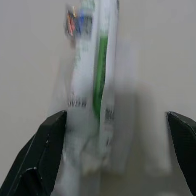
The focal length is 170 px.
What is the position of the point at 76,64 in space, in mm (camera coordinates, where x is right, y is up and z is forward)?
(-14, 22, 113)

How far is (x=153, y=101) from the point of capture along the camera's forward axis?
112 mm

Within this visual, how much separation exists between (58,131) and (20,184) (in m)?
0.03

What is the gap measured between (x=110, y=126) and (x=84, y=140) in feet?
0.06

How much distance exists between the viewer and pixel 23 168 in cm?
6.6

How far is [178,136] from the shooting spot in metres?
0.09

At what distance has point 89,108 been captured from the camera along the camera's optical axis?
0.10 metres

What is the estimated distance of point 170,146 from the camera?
10.4 centimetres

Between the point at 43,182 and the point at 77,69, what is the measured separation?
0.07 metres

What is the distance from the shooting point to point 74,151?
0.306 feet

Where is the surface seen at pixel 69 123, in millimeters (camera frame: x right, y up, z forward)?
(-16, -15, 99)

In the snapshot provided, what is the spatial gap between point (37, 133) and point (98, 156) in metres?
0.04

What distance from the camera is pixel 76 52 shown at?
0.11 m

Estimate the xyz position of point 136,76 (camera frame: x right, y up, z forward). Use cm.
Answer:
(2.7, 1.5, 11.8)

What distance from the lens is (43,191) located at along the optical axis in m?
0.07

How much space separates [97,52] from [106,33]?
0.56 inches

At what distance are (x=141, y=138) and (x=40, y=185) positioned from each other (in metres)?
0.06

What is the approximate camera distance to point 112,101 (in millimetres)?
97
